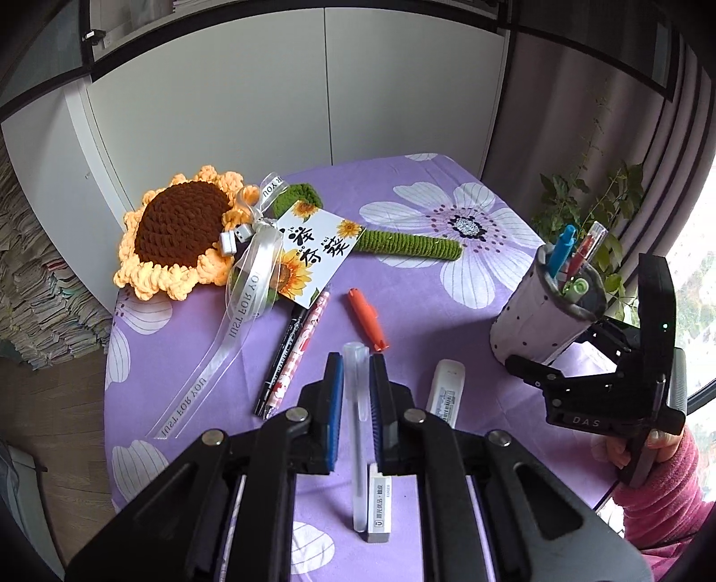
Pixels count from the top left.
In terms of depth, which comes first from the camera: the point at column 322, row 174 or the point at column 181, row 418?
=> the point at column 181, row 418
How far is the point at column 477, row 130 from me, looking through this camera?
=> around 69.7 centimetres
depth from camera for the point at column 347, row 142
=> around 61.0 centimetres
